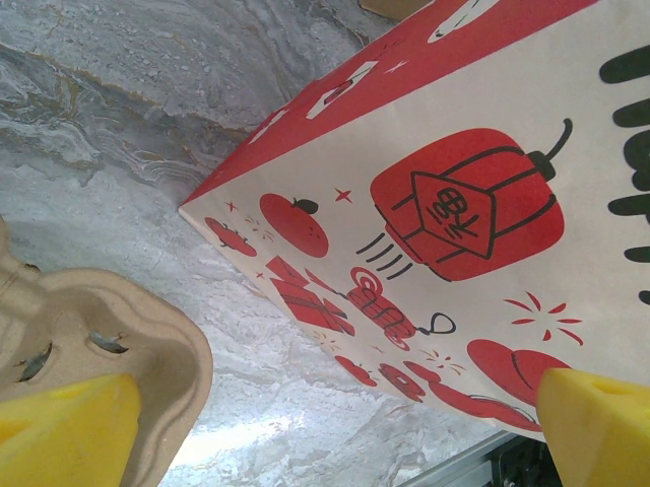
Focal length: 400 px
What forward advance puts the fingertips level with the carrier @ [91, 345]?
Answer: About 0.101 m.
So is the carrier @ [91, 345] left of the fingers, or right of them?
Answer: Left.
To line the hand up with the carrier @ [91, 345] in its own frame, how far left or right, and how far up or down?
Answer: 0.133 m left and 0.072 m down.
